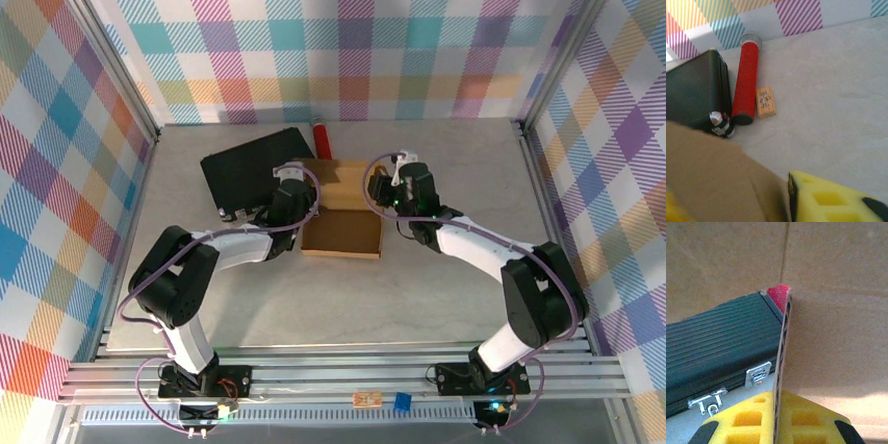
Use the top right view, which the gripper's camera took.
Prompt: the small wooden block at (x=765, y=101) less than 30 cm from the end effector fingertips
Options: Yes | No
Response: Yes

